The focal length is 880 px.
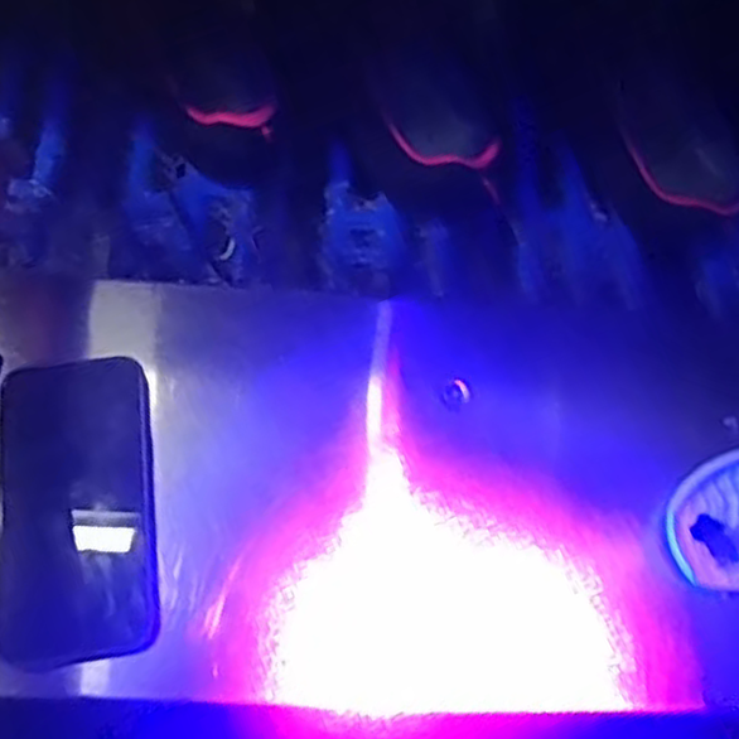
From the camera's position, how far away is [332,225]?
0.638 metres

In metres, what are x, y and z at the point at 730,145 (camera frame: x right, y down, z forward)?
(0.250, -0.155, 0.588)

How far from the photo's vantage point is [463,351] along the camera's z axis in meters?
0.665

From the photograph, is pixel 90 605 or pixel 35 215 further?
pixel 35 215

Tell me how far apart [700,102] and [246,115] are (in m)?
0.302

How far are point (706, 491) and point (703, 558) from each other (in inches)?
1.59

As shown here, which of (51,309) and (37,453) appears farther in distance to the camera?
(51,309)

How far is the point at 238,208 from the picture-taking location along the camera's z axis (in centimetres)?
63.5

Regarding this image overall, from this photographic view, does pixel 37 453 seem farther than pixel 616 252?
No

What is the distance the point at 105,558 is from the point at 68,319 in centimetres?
18.9

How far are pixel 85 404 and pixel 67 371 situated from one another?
21 mm

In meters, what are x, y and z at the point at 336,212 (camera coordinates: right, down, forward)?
(-0.024, -0.116, 0.642)

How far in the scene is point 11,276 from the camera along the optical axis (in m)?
0.613

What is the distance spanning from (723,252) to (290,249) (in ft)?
1.059

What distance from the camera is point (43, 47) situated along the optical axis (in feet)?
2.204

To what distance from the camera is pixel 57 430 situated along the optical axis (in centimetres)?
51.6

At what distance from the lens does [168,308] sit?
0.728 meters

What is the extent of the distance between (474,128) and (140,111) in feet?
0.831

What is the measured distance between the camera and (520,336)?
2.150 ft

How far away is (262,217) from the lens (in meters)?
0.634

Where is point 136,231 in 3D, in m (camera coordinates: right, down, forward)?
(-0.163, -0.098, 0.625)
